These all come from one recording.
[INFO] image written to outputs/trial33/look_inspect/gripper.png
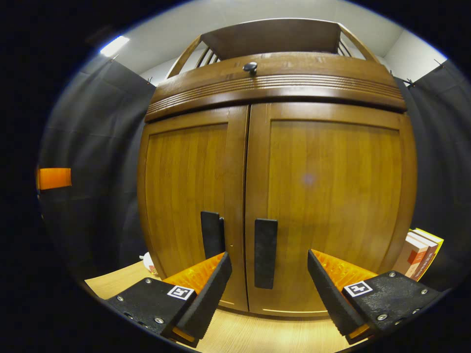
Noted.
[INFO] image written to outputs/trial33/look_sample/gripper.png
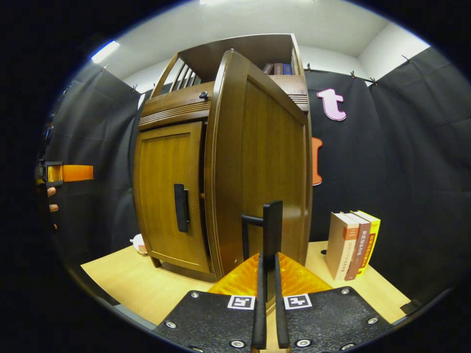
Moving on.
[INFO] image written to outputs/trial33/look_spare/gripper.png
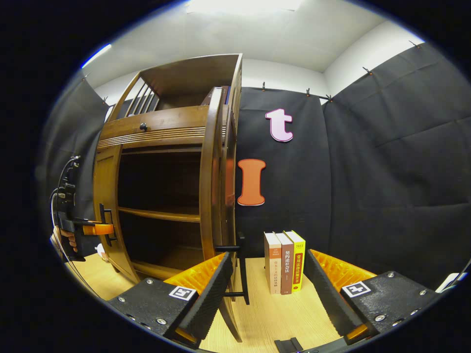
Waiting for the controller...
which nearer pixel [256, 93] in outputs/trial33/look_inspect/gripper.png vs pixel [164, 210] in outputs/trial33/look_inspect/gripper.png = pixel [256, 93] in outputs/trial33/look_inspect/gripper.png
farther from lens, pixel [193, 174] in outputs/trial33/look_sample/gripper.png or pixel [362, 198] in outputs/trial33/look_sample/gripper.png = pixel [362, 198] in outputs/trial33/look_sample/gripper.png
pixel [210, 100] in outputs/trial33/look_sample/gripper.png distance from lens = 425 millimetres
